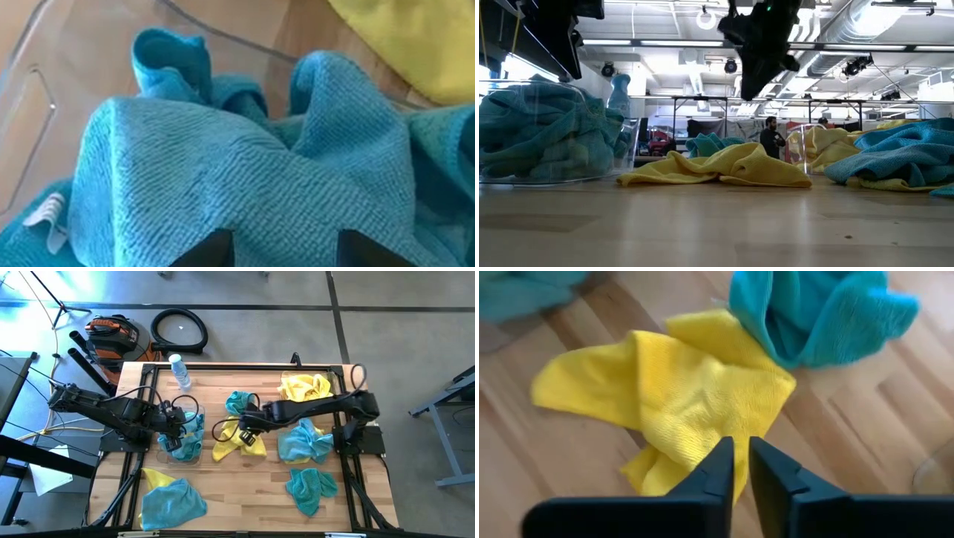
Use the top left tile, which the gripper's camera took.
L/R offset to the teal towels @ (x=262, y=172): left 0.7 cm
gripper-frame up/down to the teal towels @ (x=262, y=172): up 0.9 cm
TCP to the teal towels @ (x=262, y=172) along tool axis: 3.5 cm
